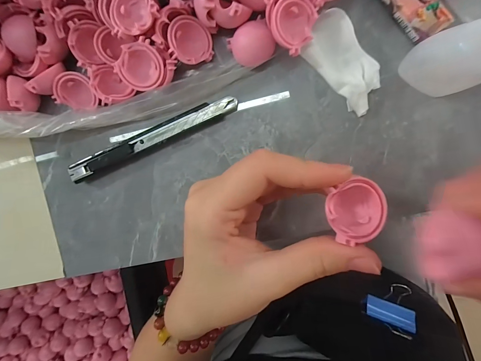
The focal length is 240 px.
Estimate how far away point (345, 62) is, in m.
0.151
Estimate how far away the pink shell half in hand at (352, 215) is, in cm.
11.9
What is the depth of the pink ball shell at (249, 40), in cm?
16.5
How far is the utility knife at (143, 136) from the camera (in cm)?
17.8
